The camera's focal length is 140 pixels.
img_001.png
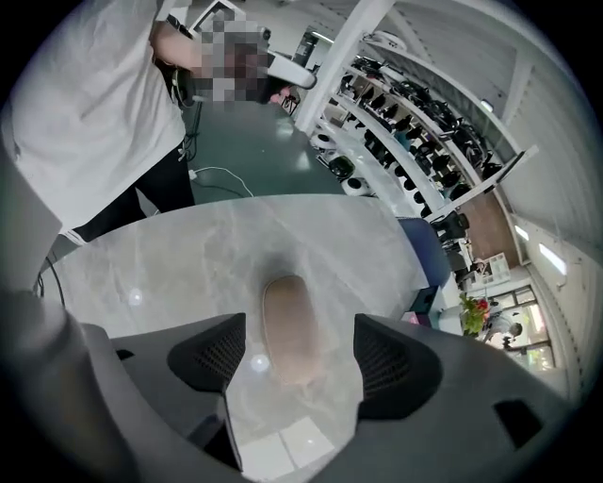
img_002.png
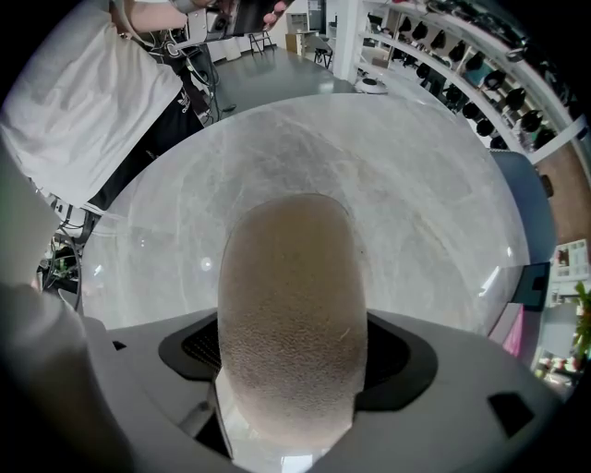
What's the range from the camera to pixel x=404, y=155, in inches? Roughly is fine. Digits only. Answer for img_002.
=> 5
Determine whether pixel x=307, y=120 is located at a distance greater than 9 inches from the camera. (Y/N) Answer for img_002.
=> N.
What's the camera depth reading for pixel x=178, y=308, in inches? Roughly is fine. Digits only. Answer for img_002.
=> 4
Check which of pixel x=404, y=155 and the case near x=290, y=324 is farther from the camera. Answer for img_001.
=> pixel x=404, y=155
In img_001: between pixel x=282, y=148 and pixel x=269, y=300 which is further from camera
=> pixel x=282, y=148
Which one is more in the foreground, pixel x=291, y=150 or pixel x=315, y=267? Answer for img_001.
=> pixel x=315, y=267
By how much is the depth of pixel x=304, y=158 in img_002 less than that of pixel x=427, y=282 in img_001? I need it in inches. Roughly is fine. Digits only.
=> 12
